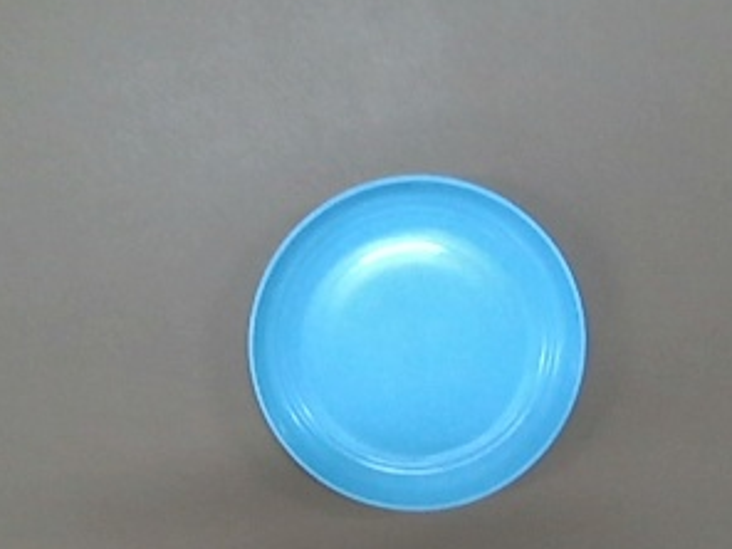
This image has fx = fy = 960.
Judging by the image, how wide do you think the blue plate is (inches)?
Approximately 7.8 inches
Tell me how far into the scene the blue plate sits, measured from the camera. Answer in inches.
Approximately 22.8 inches
